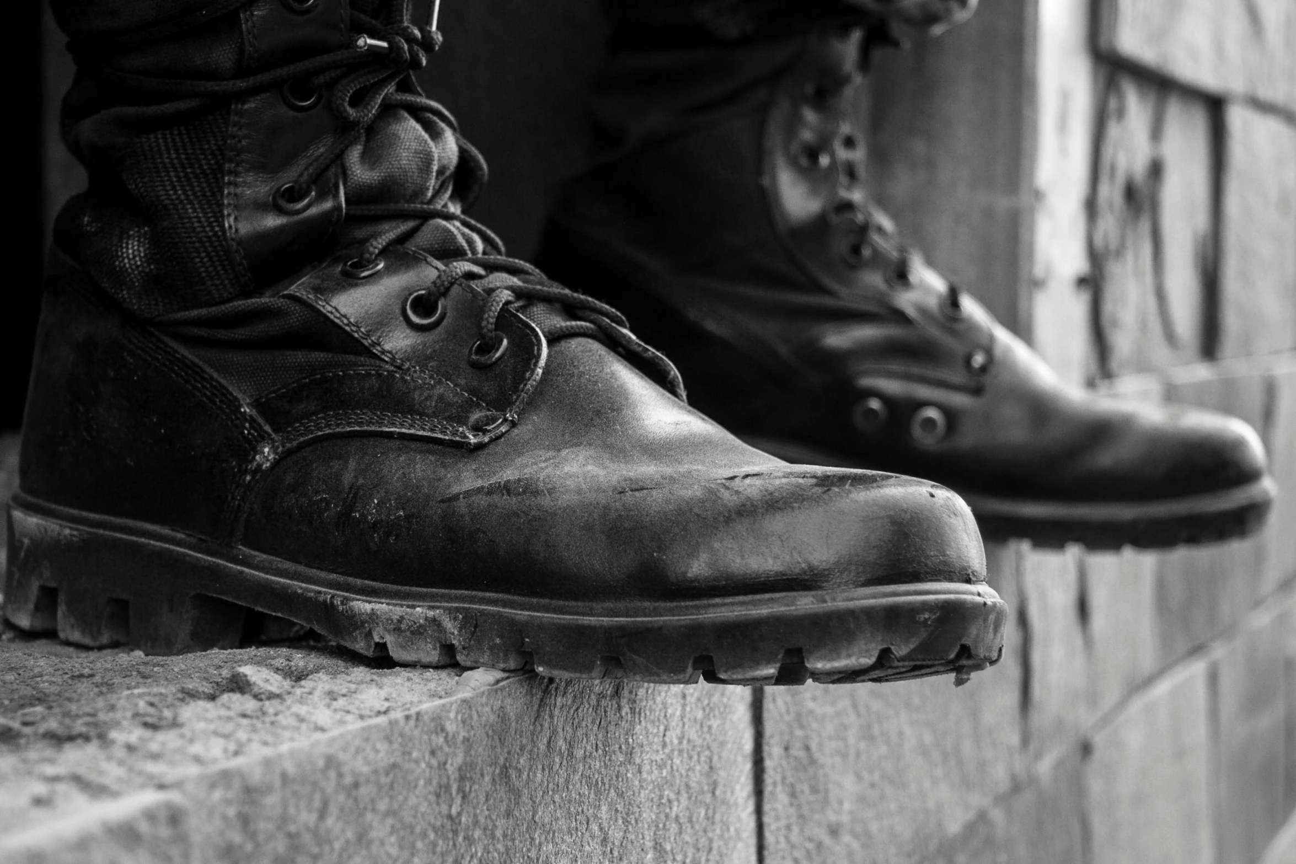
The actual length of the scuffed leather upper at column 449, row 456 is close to twenty-six centimetres.
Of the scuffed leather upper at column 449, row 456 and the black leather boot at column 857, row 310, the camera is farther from the black leather boot.
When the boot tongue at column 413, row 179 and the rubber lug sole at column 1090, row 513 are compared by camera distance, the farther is the rubber lug sole.
